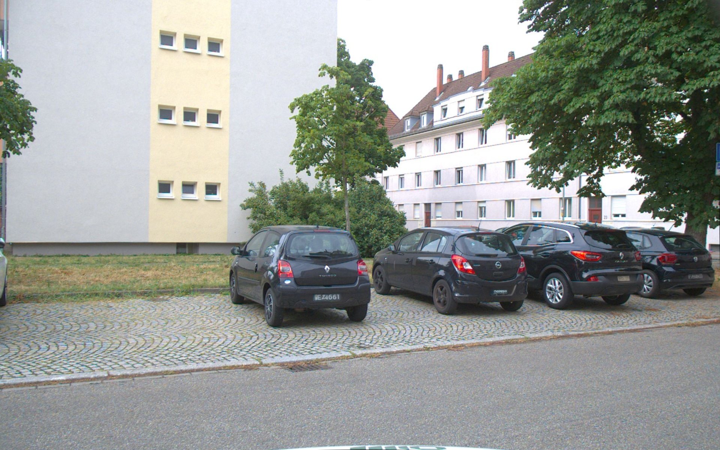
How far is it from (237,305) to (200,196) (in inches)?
539

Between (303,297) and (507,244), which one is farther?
(507,244)

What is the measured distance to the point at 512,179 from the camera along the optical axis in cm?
4893

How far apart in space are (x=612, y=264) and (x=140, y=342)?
827 cm

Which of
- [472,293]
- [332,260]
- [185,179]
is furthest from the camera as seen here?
[185,179]

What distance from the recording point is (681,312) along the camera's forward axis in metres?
11.5

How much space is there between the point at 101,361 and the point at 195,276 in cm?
805

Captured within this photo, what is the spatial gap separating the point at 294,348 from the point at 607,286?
6.33m

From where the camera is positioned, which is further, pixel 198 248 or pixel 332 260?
pixel 198 248

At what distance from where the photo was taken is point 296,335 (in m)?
8.80

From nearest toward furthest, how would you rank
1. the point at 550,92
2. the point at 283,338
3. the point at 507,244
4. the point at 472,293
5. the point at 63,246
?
the point at 283,338, the point at 472,293, the point at 507,244, the point at 550,92, the point at 63,246

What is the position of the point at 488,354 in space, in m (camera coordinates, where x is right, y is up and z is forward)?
(1.58, -1.64, 7.82)

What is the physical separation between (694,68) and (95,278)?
14.9 metres

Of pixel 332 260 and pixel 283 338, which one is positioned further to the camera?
pixel 332 260

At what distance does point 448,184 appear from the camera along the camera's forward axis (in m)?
56.7

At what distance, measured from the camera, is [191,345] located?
7827mm

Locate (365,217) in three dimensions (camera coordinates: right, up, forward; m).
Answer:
(-0.04, 0.14, 24.09)

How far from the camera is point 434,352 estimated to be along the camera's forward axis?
796 cm

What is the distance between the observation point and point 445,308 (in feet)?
35.5

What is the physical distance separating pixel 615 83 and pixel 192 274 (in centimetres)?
1167

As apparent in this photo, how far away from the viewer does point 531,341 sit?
8919 millimetres

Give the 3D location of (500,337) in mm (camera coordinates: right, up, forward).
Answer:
(2010, -1648, 9022)

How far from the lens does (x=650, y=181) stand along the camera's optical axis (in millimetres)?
18130
